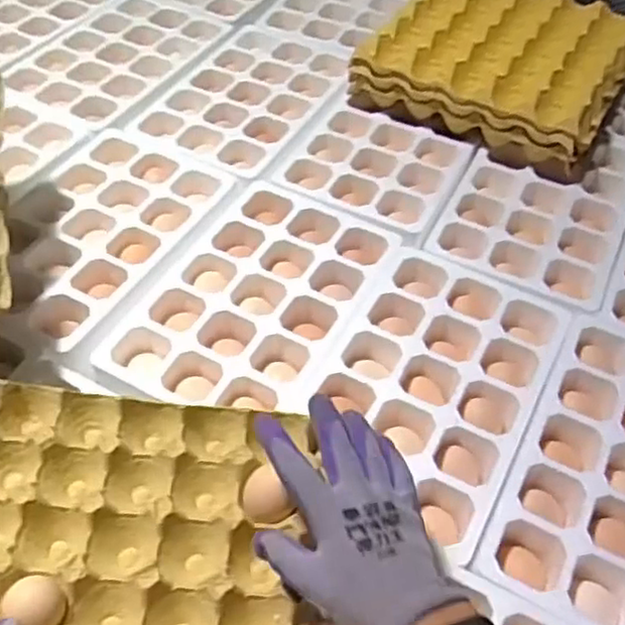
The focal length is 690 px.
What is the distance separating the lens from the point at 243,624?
0.465 m

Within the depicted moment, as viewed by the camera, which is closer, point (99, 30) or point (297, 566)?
point (297, 566)

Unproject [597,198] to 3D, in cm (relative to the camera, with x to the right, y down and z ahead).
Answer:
(35.8, -14.3, 90.1)

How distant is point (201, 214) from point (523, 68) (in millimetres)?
446

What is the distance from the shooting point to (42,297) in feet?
2.189

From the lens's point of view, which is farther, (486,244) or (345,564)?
(486,244)

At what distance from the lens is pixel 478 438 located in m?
0.599

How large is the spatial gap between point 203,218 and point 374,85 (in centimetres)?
30.3

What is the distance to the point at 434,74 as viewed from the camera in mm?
861

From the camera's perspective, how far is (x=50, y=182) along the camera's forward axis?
0.788 meters

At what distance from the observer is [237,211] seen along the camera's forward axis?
0.773 metres

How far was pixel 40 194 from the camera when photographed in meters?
0.770

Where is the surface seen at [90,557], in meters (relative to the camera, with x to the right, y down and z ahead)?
(-0.157, 0.174, 0.474)

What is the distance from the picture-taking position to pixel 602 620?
20.68 inches

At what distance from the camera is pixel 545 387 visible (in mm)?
643

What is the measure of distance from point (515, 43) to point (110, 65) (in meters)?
0.538

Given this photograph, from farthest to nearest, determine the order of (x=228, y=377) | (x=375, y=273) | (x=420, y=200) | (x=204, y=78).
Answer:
1. (x=204, y=78)
2. (x=420, y=200)
3. (x=375, y=273)
4. (x=228, y=377)

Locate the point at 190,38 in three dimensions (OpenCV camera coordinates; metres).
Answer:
(-0.177, -0.393, 1.028)

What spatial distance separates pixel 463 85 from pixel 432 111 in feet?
0.153

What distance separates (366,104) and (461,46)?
135 millimetres

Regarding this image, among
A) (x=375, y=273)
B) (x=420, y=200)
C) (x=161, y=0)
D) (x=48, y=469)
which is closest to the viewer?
(x=48, y=469)

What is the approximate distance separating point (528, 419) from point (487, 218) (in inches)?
11.71

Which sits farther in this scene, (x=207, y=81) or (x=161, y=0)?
(x=161, y=0)
